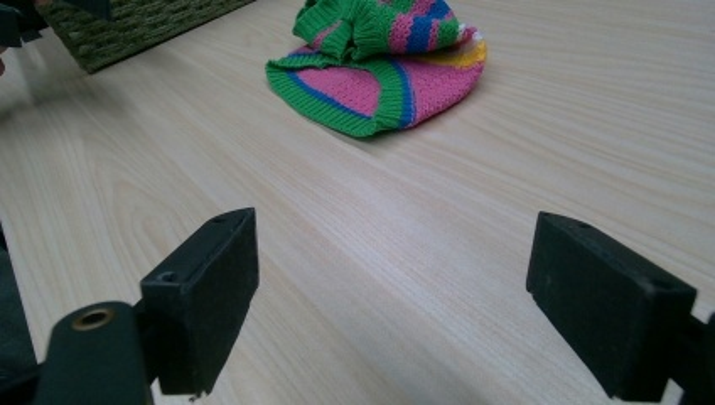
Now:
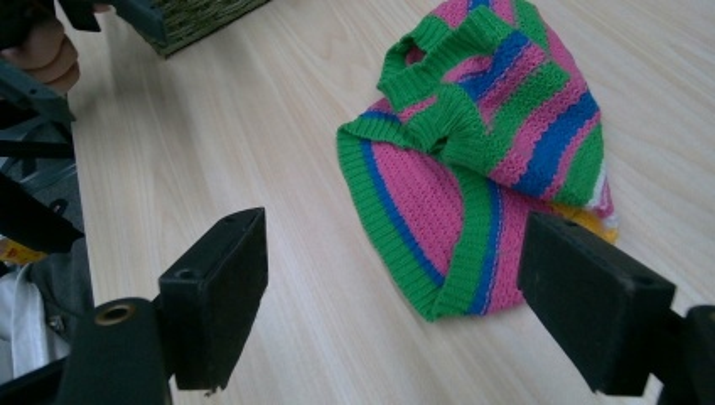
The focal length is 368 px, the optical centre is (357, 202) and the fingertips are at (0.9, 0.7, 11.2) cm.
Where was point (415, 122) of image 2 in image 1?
[328, 39]
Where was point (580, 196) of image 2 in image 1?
[451, 36]
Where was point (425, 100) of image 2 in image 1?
[332, 26]
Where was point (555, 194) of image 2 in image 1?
[436, 42]
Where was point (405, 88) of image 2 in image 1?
[315, 20]
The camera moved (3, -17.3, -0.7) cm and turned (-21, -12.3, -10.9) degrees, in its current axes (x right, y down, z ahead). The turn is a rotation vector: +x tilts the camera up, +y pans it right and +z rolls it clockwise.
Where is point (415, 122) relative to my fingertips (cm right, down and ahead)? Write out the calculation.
Match in image 1: (328, 39)
Lens distortion: small
Corrected for the turn = (328, 39) rotated by (21, 12.3, 10.9) degrees = (468, -165)
Shift in y = -165 - 122 = -287 px
Pixels from centre = -165 - 202 = -367 px
Depth = (focal length * move down - pixels from centre * move ahead) / shift = (368 * (-17.3) - (-367) * (-0.7)) / (-287) = (-6366.4 - 256.9) / (-287) = -6623.3 / (-287) = 23.1 cm
Right of the camera = (x - centre x) * depth / focal length = (415 - 357) * 23.1 / 368 = 3.6 cm
Down from the camera = (y - centre y) * depth / focal length = (122 - 202) * 23.1 / 368 = -5.0 cm
Offset = (right, down, depth) - fingertips = (3.6, -5.0, 23.1) - (0.9, 0.7, 11.2) = (2.7, -5.7, 11.9) cm
Is that point where the fingertips would close? no
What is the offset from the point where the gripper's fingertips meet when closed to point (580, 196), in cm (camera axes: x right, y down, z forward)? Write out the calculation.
Match in image 1: (451, 36)
Lens distortion: small
Corrected for the turn = (451, 36) rotated by (21, 12.3, 10.9) degrees = (648, -161)
Shift in y = -161 - 196 = -357 px
Pixels from centre = -161 - 202 = -363 px
Depth = (focal length * move down - pixels from centre * move ahead) / shift = (368 * (-17.3) - (-363) * (-0.7)) / (-357) = (-6366.4 - 254.1) / (-357) = -6620.5 / (-357) = 18.5 cm
Right of the camera: about 11.4 cm
Down from the camera: about -0.3 cm
Offset = (right, down, depth) - fingertips = (11.4, -0.3, 18.5) - (0.9, 0.7, 11.2) = (10.5, -1.0, 7.3) cm
Is that point where the fingertips would close? no
